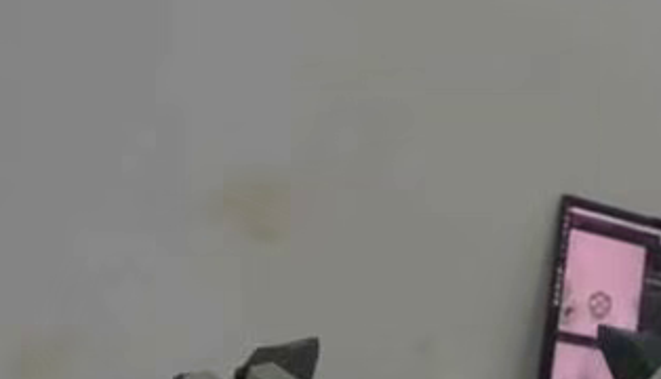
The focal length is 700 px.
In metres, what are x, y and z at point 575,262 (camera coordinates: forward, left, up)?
(0.767, -0.280, -0.083)

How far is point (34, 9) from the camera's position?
666 millimetres

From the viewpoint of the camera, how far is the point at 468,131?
0.75 meters

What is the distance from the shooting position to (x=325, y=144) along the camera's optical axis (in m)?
0.72

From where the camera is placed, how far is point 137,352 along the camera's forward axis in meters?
0.69

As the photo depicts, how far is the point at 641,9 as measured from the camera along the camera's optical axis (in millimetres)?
798

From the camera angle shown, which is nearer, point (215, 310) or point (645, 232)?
point (215, 310)

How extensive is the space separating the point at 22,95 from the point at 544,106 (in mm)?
526

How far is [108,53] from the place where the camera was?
67.7cm

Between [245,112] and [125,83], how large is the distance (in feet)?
0.36

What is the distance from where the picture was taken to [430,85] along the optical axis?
74.2 cm

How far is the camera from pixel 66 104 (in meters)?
0.67

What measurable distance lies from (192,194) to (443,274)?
27.2 centimetres

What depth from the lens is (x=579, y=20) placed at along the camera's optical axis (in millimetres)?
780

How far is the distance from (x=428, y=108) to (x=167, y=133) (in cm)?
26.5

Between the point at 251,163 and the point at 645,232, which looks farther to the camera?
the point at 645,232

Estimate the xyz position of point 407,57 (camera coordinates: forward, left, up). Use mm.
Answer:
(737, -83, 140)

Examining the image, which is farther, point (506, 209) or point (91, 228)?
point (506, 209)

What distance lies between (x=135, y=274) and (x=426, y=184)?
30.1 cm

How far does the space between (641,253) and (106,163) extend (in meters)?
0.59

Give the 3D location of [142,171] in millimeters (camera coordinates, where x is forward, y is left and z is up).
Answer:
(685, 173, 17)
